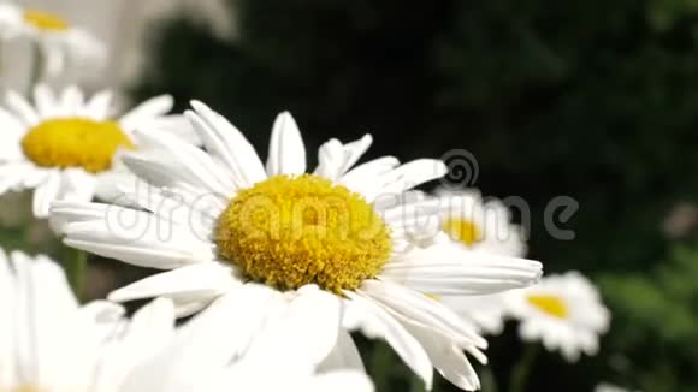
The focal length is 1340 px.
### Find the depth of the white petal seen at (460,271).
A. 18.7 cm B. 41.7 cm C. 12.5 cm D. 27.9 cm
A

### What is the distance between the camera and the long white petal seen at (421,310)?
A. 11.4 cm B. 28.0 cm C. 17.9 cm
C

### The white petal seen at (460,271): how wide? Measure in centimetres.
0.7 cm

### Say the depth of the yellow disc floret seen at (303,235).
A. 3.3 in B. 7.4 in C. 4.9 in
B

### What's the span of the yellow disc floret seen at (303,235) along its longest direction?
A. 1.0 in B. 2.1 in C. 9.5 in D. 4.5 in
A

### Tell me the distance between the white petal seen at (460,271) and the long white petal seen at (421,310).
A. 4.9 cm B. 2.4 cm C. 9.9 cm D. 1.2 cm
D

